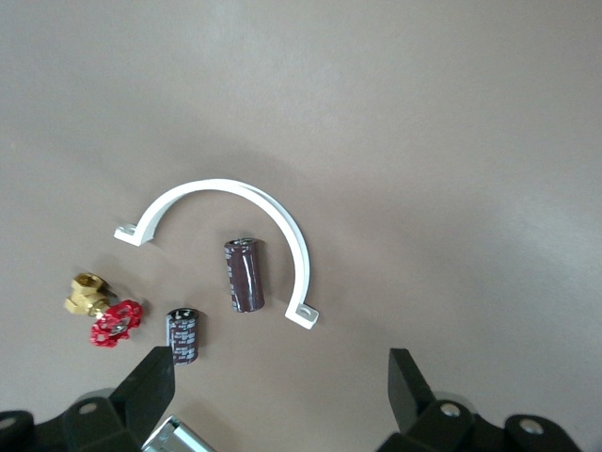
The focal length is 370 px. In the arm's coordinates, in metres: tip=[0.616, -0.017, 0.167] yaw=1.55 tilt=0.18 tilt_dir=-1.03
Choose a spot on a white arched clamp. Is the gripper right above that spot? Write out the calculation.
White arched clamp: at (226, 185)
Spot straight below the gripper: (320, 264)
Offset right in the picture ≈ -0.078 m
Offset up in the picture ≈ 0.073 m
Picture right, in the arm's axes = (cos(yaw), sin(yaw)) = (cos(1.55), sin(1.55)) = (0.021, 1.000)
Picture up, in the arm's axes = (-sin(yaw), cos(yaw)) = (-1.000, 0.021)
Move = offset right × picture right + offset up × picture up = -0.078 × (0.021, 1.000) + 0.073 × (-1.000, 0.021) = (-0.075, -0.076) m
Target = tip + move = (0.616, -0.017) + (-0.075, -0.076) = (0.541, -0.093) m
Length of the move = √((-0.075)² + (-0.076)²) = 0.107 m
Lined up (within 0.02 m)? 0.107 ≥ 0.02, so no
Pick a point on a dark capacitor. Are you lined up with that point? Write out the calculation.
Dark capacitor: at (243, 273)
Spot straight below the gripper: (320, 264)
Offset right in the picture ≈ -0.065 m
Offset up in the picture ≈ -0.002 m
Picture right, in the arm's axes = (cos(yaw), sin(yaw)) = (cos(1.55), sin(1.55)) = (0.021, 1.000)
Picture up, in the arm's axes = (-sin(yaw), cos(yaw)) = (-1.000, 0.021)
Move = offset right × picture right + offset up × picture up = -0.065 × (0.021, 1.000) + (-0.002) × (-1.000, 0.021) = (0.001, -0.065) m
Target = tip + move = (0.616, -0.017) + (0.001, -0.065) = (0.617, -0.082) m
Length of the move = √(0.001² + (-0.065)²) = 0.065 m
Lined up (within 0.02 m)? 0.065 ≥ 0.02, so no
